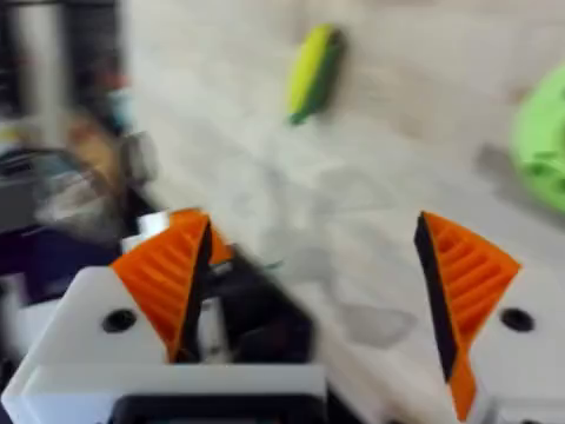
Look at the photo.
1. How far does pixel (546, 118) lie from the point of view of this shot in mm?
234 mm
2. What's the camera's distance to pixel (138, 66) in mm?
791 mm
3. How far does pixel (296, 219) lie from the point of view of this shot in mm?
495 mm
